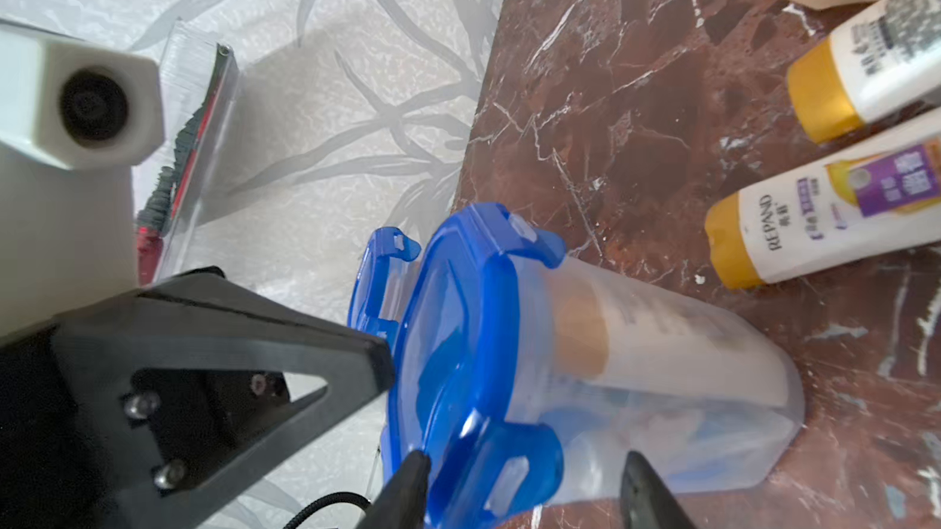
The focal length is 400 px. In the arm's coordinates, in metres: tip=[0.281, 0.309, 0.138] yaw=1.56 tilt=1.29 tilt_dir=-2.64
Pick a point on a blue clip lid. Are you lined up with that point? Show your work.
Blue clip lid: pixel (384, 281)
Where the gripper would land if lowered vertically: (523, 467)
Error right in the image ~ -0.148 m
Error up in the image ~ 0.099 m
Image right, in the arm's axes = (cos(yaw), sin(yaw)) = (cos(1.56), sin(1.56)) = (0.011, 1.000)
Image up, in the arm's axes = (-sin(yaw), cos(yaw)) = (-1.000, 0.011)
Move = error right * image right + error up * image up = -0.148 * (0.011, 1.000) + 0.099 * (-1.000, 0.011) = (-0.101, -0.147) m
Target = tip + move = (0.281, 0.309) + (-0.101, -0.147) = (0.180, 0.162) m
Distance to move = sqrt((-0.101)**2 + (-0.147)**2) = 0.178 m
Lined up (within 0.02 m)? 0.178 >= 0.02, so no
